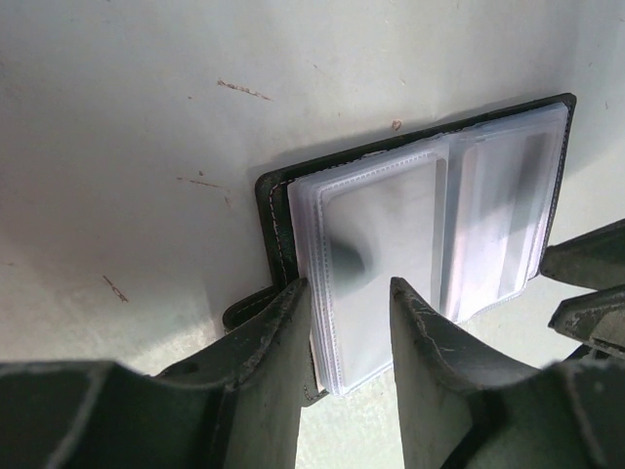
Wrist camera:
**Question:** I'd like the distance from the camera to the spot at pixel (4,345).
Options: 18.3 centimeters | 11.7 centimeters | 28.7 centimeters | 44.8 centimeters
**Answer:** 11.7 centimeters

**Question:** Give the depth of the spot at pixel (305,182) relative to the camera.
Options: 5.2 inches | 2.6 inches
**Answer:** 5.2 inches

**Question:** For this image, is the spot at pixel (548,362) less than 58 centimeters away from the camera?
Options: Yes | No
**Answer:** Yes

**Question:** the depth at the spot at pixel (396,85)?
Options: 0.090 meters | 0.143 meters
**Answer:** 0.143 meters

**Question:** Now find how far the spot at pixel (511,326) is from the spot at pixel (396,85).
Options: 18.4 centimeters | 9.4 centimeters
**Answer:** 18.4 centimeters

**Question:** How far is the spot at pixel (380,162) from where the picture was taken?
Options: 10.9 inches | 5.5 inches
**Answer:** 5.5 inches

